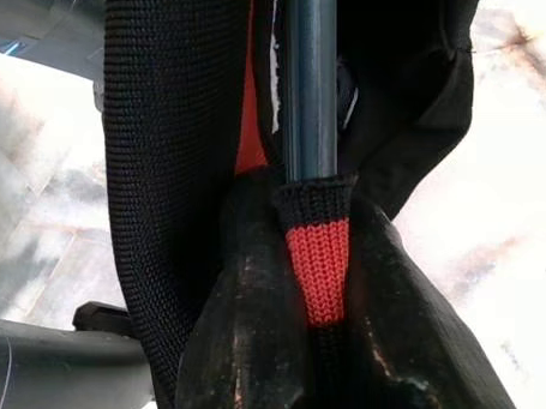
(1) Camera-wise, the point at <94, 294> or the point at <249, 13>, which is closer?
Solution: The closer one is the point at <249, 13>.
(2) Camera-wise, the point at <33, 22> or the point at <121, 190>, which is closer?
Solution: The closer one is the point at <121, 190>.
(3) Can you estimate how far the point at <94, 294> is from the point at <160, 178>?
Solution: Approximately 748 mm.
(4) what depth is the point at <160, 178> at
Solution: I'd estimate 84 mm.
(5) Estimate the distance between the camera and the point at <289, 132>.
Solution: It's about 82 mm away.
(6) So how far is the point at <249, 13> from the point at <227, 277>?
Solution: ~48 mm
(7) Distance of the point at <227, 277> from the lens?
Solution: Somewhere near 65 mm.
